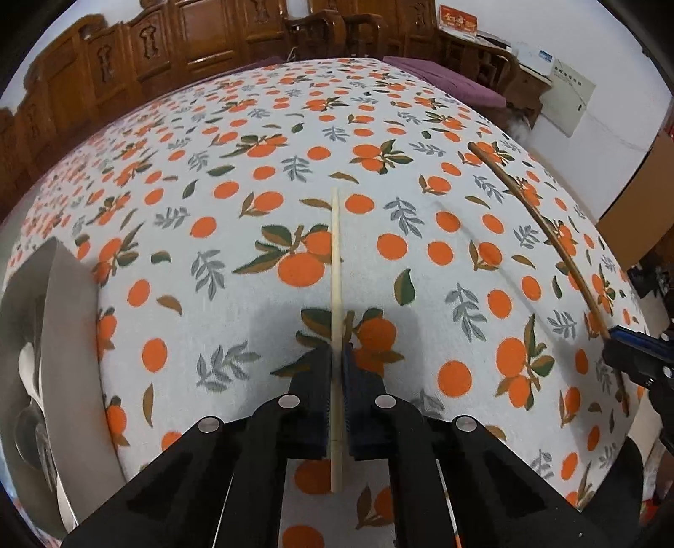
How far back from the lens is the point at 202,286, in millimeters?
145 mm

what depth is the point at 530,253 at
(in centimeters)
16.9 cm

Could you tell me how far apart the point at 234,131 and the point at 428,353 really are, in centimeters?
28.7 cm

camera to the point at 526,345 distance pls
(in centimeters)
13.3 cm

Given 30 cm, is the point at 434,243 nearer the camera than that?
yes

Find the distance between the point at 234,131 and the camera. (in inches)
9.3 in

